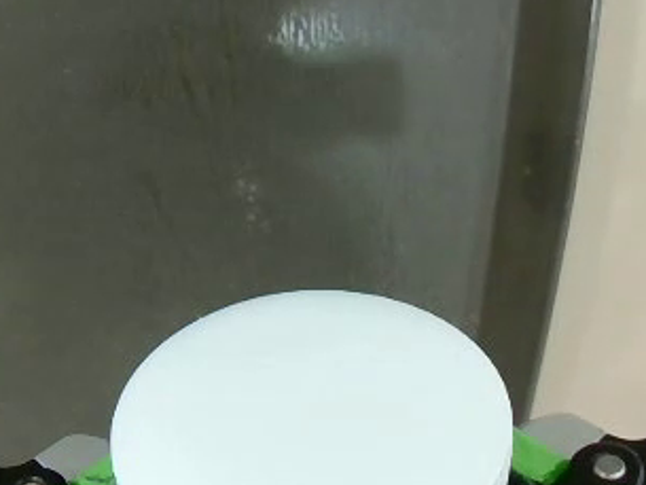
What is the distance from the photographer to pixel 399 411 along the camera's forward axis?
0.355 ft

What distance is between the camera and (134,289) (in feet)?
0.920

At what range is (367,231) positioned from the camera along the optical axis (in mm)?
286

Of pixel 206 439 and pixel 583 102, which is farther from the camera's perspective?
pixel 583 102

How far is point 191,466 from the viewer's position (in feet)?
0.335

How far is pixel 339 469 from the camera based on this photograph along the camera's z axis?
0.101 m

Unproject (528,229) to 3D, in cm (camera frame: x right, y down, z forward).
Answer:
(7.9, -0.4, 29.0)

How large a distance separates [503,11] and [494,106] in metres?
0.035

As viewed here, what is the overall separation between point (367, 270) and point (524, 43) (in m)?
0.103

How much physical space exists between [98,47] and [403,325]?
0.168 meters

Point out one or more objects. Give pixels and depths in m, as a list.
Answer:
- tray (162, 102): 0.253 m

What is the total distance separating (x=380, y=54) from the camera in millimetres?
258

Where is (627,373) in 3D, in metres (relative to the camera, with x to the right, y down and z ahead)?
(0.146, 0.065, 0.346)

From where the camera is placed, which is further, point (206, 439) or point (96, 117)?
point (96, 117)

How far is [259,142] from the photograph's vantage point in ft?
0.868

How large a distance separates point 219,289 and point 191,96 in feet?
0.243

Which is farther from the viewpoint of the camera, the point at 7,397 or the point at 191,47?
the point at 7,397

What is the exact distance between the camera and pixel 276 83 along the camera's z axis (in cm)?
25.7
